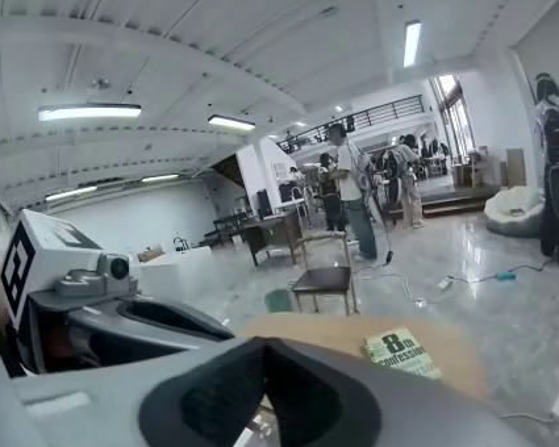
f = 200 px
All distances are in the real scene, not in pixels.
Between pixel (x=226, y=320) and pixel (x=329, y=61), the distance is 13.1 ft.
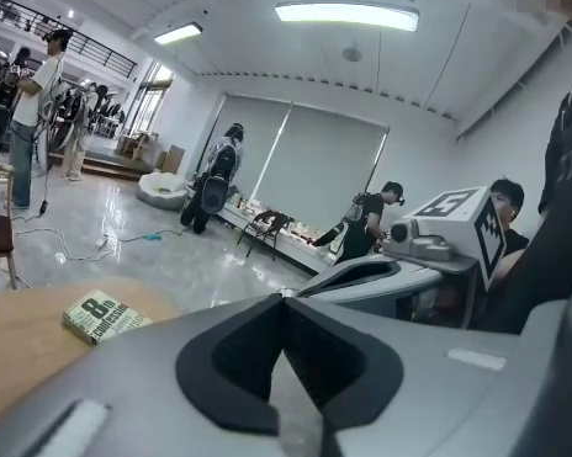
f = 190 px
Between pixel (x=408, y=121) and pixel (x=428, y=144), the distance is 1.5 ft.
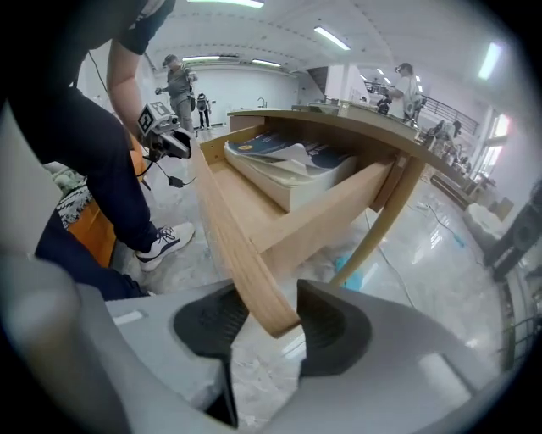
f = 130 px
Between pixel (x=190, y=188) and pixel (x=192, y=256), the distance is 1.9 ft.
